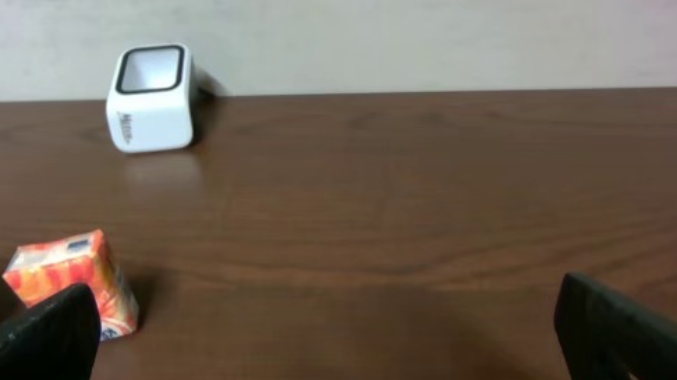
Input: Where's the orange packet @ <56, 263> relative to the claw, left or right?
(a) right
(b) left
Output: b
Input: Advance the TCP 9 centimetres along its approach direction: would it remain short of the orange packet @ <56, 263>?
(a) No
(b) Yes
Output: b
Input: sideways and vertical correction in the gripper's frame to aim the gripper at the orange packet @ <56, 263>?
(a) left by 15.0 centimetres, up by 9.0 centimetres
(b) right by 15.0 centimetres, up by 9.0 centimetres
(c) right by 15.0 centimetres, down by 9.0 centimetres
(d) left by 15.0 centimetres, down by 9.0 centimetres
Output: d
